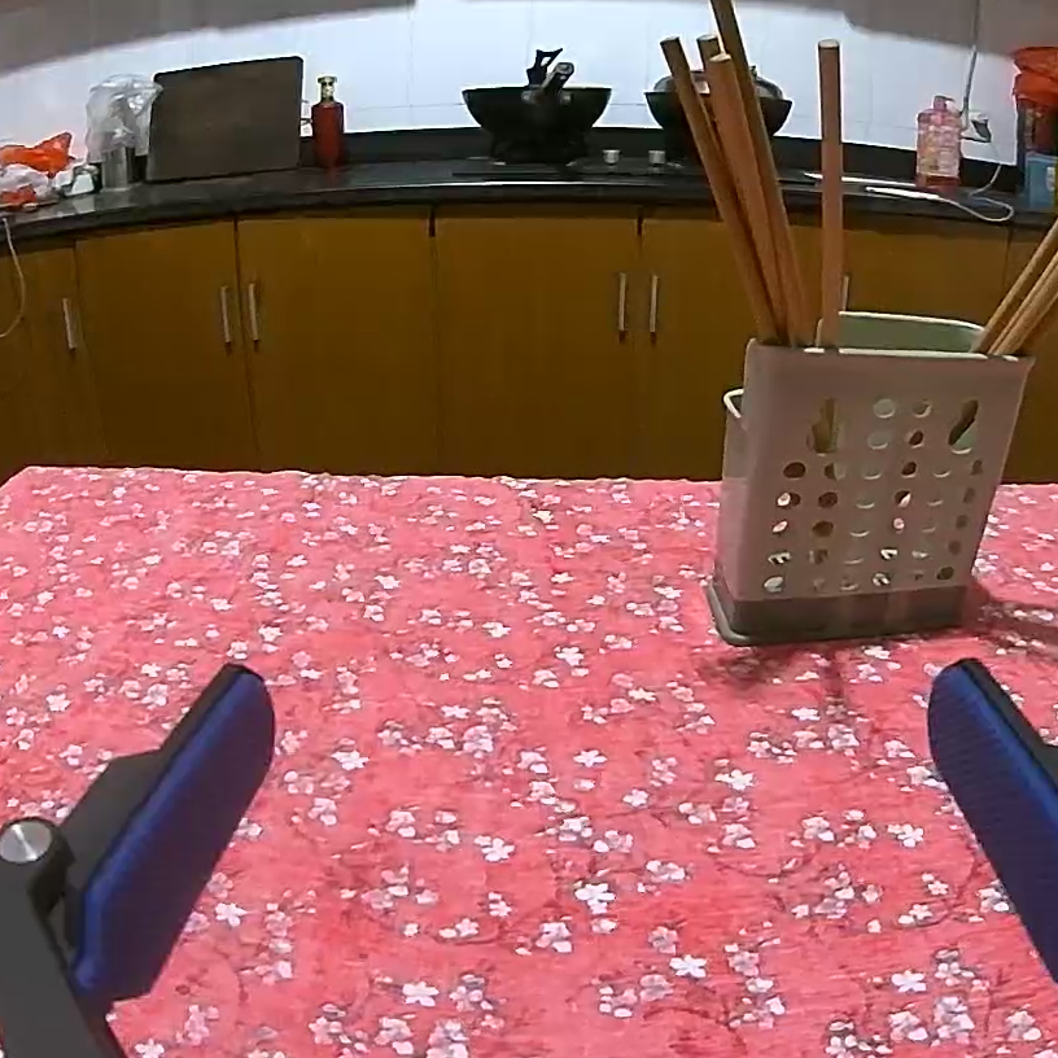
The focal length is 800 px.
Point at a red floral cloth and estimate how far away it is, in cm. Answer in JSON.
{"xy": [589, 913], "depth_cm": 22.4}
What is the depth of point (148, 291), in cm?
137.8
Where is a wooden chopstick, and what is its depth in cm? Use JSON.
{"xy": [674, 53], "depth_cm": 25.4}
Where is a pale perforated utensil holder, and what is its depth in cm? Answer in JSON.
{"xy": [862, 457], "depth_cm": 33.3}
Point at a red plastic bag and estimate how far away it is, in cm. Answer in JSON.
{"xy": [1057, 77], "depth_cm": 175.5}
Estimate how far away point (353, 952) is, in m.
0.20
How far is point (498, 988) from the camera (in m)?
0.20
